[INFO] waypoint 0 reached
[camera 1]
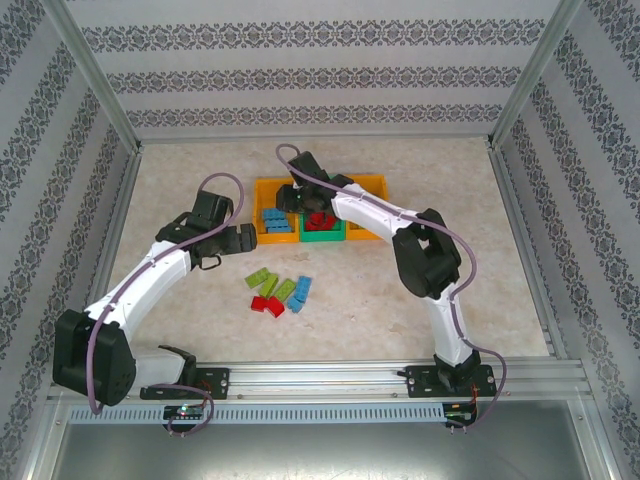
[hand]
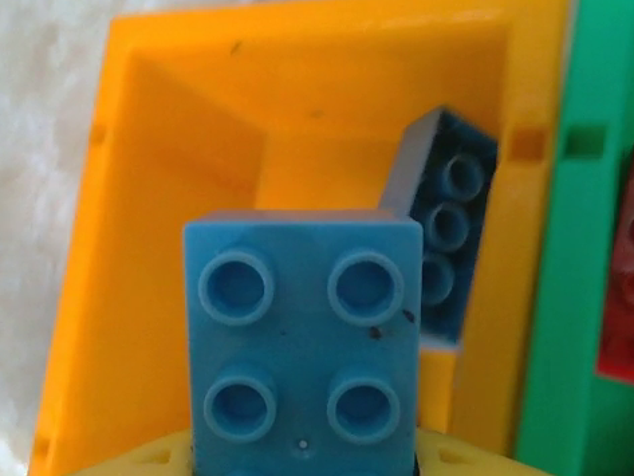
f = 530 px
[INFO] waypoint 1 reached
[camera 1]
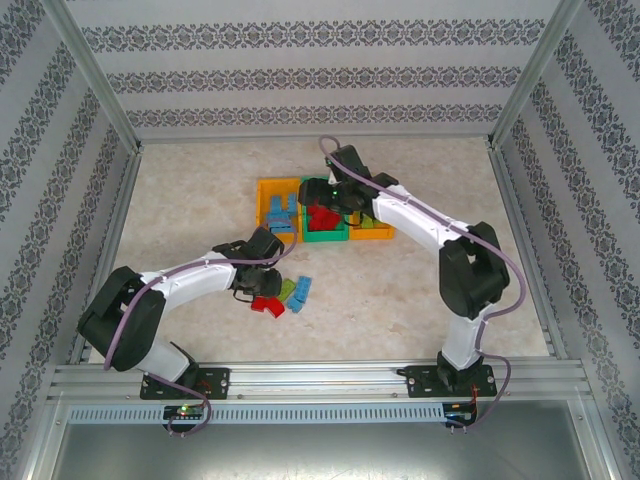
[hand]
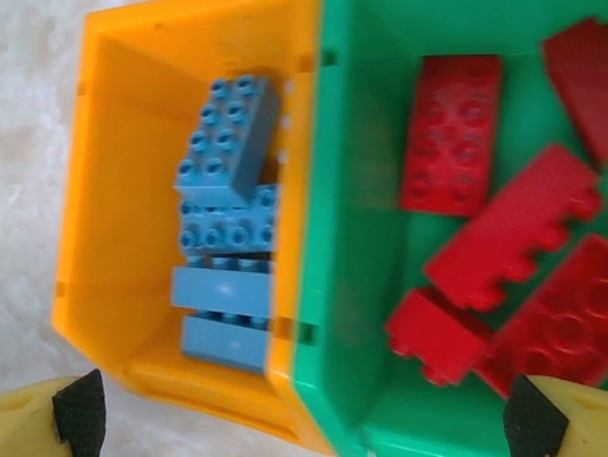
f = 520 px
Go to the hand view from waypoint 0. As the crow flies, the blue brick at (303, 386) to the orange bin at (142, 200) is 104 millimetres.
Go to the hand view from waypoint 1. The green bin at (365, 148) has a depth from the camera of 182 millimetres.
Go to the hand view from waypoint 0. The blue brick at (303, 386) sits 72 millimetres from the camera.
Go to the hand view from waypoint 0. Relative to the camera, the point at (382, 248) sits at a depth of 69 millimetres.
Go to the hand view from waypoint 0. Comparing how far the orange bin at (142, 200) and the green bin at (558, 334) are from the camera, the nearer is the green bin.
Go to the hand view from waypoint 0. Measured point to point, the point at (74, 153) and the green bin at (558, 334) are 246 millimetres apart.
